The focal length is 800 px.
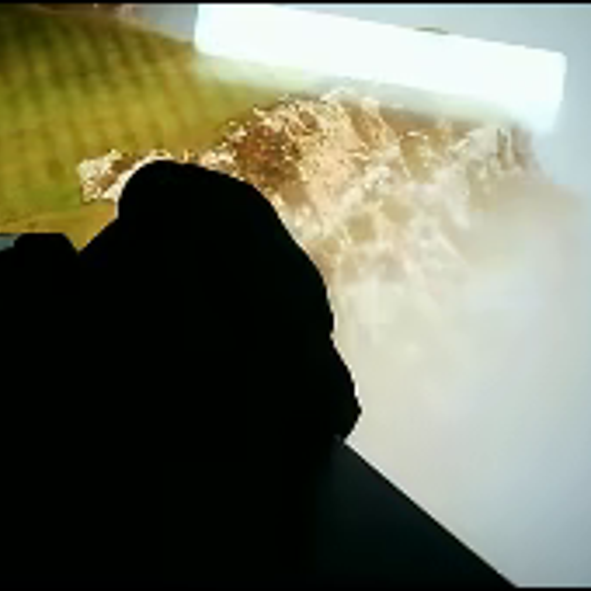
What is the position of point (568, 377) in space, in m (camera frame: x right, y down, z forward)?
(0.152, 0.046, 0.447)

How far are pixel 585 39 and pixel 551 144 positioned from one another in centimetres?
6.1

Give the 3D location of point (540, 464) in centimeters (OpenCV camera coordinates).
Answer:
(13.8, 9.5, 44.7)

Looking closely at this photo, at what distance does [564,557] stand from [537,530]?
0.87 inches

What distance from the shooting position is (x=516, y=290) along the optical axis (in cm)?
44.3

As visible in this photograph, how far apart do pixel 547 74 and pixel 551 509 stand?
0.789ft

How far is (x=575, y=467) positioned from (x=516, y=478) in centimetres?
3.4

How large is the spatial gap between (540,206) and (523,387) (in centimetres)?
10.0

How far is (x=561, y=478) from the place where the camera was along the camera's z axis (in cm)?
44.7

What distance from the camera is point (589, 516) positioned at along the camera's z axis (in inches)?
17.62

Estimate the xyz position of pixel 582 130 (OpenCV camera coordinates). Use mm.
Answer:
(156, -90, 445)

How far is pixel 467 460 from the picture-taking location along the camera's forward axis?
1.452 feet

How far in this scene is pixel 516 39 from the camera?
1.466 feet

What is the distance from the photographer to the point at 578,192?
1.456 ft

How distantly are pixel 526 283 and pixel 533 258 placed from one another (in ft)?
0.045

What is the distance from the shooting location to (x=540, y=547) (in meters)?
0.445

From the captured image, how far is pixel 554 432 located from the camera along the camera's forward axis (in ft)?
1.467

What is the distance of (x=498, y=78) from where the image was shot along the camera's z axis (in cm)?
44.2
